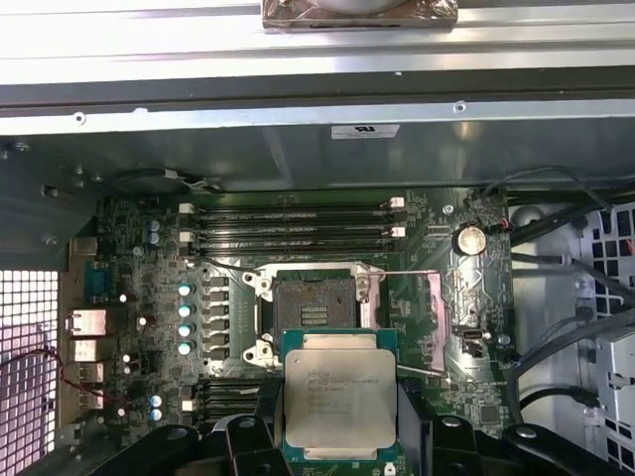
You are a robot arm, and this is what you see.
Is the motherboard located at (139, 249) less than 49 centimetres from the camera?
yes

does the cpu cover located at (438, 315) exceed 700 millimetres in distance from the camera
no

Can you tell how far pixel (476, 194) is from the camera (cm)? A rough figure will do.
29 centimetres

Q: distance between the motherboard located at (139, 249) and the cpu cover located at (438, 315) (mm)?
221 millimetres

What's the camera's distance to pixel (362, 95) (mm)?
141 millimetres

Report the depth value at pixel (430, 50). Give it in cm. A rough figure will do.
32 centimetres

